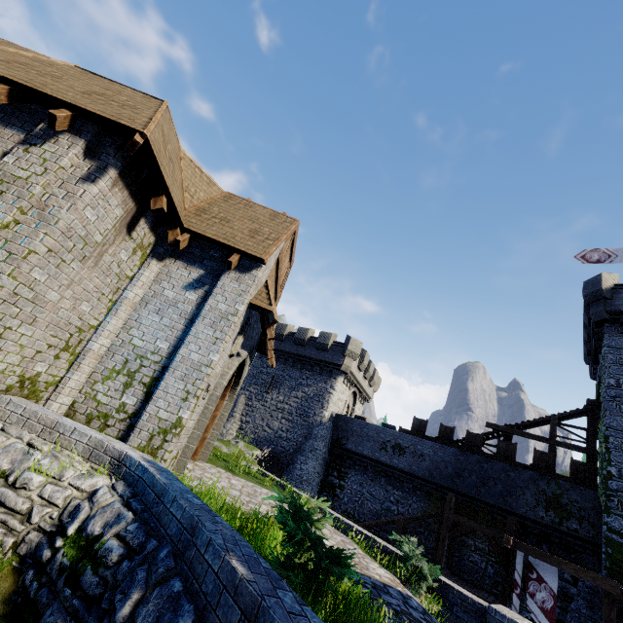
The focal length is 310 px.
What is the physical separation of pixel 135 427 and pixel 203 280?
4.05 m

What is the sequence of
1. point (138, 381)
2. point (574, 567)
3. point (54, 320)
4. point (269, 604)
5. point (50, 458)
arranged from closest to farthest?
1. point (269, 604)
2. point (50, 458)
3. point (54, 320)
4. point (138, 381)
5. point (574, 567)

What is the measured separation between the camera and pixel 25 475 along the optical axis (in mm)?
4824

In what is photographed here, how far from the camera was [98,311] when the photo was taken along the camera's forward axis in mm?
7625

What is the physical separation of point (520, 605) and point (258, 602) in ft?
77.1

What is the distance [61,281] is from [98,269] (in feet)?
3.07

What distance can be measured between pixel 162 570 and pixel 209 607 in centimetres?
89

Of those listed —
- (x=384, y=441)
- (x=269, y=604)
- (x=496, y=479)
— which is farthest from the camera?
(x=384, y=441)

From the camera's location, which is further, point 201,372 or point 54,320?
point 201,372

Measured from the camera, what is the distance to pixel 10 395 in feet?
20.0

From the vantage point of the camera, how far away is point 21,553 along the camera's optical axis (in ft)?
14.3

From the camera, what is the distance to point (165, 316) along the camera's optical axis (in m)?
8.36

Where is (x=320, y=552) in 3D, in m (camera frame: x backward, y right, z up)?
(-3.76, 0.11, -2.91)

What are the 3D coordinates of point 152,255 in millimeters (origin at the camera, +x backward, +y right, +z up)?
(-8633, -4411, 1551)

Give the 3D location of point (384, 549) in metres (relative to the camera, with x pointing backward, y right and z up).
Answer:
(-10.53, 2.48, -8.05)

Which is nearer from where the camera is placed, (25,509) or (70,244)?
(25,509)

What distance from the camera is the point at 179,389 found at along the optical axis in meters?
7.55

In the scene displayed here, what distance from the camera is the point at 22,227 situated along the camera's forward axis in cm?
557

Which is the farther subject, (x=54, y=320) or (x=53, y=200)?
(x=54, y=320)

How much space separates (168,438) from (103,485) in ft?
6.97

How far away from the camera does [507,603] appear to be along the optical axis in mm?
16703

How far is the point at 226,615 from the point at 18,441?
203 inches

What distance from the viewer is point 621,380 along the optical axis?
707 inches
